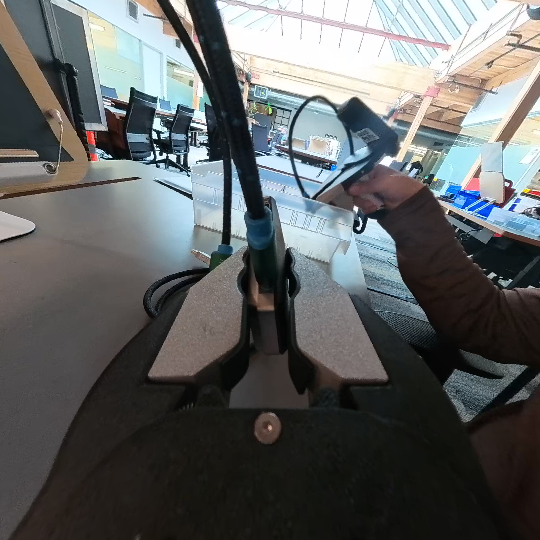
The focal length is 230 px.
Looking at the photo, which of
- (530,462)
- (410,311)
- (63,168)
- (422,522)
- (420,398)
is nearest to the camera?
(422,522)

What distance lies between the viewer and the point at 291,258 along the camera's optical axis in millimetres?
118

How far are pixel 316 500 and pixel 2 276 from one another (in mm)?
330

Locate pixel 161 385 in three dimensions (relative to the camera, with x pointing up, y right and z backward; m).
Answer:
(-0.032, -0.030, -0.062)

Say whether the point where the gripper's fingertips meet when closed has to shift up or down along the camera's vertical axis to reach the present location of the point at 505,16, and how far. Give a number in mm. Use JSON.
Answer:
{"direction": "up", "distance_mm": 3825}

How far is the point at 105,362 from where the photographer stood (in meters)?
0.175

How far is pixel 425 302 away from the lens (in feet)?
1.268

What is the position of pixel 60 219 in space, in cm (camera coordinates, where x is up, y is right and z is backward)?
(7.5, -31.3, -33.8)

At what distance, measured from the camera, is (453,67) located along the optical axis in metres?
4.517

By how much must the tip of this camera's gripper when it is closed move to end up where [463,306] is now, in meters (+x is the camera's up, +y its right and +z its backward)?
(-0.073, 0.303, -0.202)

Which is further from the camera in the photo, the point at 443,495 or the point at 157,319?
the point at 157,319

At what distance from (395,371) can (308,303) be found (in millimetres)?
35

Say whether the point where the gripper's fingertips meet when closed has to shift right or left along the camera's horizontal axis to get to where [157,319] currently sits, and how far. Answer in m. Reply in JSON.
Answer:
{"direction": "left", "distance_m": 0.040}

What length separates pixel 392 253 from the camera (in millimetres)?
2876

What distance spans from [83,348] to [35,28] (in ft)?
2.877

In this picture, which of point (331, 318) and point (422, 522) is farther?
point (331, 318)

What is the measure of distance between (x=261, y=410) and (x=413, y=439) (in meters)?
0.035

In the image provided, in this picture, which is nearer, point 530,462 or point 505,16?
point 530,462

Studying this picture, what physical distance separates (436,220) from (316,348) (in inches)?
16.04

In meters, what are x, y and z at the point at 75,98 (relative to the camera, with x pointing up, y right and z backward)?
(0.500, -0.567, -0.660)

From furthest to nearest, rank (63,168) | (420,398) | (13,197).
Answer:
(13,197), (63,168), (420,398)

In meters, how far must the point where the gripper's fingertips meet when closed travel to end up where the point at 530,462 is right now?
0.312

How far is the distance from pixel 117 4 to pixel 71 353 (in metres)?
7.830

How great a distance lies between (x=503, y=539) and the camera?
39 millimetres

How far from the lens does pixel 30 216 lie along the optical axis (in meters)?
0.326

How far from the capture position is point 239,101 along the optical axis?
64 mm

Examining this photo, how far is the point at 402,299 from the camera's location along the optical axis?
193.9 centimetres
